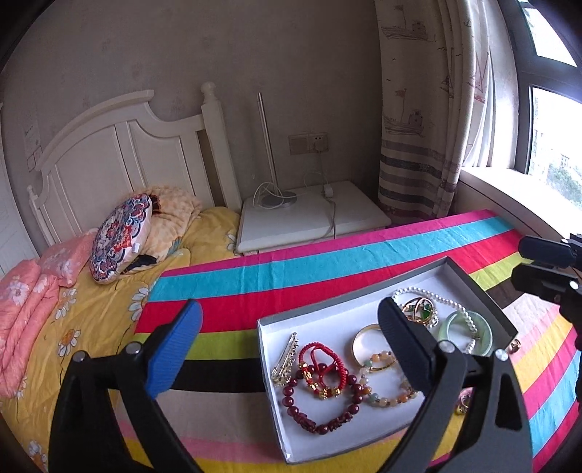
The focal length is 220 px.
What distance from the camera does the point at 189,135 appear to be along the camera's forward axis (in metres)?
0.803

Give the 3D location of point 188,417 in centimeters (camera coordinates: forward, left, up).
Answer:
(17.1, 11.2, -19.7)

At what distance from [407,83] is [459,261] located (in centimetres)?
62.3

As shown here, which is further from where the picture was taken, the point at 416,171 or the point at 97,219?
the point at 97,219

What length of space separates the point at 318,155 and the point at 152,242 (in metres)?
0.779

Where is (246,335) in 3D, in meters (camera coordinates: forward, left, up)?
(0.266, 0.057, -0.123)

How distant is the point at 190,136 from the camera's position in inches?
31.74

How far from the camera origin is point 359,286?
30.9cm

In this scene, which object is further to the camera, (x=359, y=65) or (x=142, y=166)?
(x=142, y=166)

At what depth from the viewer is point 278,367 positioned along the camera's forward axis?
0.204m

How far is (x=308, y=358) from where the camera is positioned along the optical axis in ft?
0.727

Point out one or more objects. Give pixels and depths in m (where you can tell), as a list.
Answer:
- jewelry tray [480,291]
- headboard [120,145]: 0.753 m

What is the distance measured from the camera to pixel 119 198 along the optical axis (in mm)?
884

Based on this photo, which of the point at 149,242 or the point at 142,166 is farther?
the point at 142,166

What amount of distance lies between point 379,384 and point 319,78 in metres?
1.023

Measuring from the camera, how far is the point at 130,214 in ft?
2.072

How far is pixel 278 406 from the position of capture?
18.0 cm

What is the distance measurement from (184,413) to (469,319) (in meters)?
0.350
